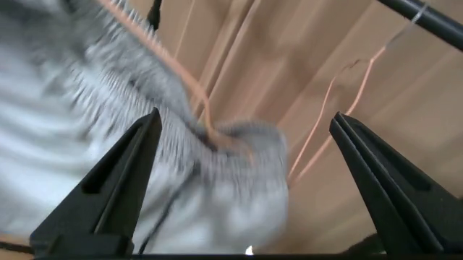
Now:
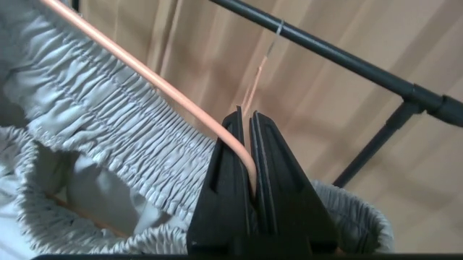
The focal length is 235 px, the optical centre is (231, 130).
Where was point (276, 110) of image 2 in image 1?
[351, 111]
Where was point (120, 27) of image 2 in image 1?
out of view
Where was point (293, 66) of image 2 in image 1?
[388, 64]
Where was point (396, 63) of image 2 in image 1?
out of view
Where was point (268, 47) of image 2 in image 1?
[362, 37]
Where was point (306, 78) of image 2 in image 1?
[401, 80]
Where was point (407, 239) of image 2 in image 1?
out of view
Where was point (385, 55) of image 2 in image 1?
out of view
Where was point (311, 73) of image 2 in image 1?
[409, 75]
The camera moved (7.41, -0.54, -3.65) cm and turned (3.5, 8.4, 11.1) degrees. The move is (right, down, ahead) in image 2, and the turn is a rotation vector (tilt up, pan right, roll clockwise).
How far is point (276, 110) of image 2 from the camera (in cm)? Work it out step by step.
Same point in image 1: (351, 111)
Lens distortion: small
Corrected for the turn = (351, 111) rotated by (-3.5, -8.4, -11.1) degrees = (306, 108)
Disparity in x = 306 - 276 = 30 px
Pixels from centre = 306 - 231 = 75 px
Depth = (focal length * move right - pixels from centre * move ahead) / disparity = (235 * 7.41 - 75 * (-3.65)) / 30 = (1741.35 - (-273.75)) / 30 = 2015.1 / 30 = 67.2 cm
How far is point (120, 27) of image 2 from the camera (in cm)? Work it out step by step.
Same point in image 1: out of view, so can't triangulate
Depth ~ 69.7 cm
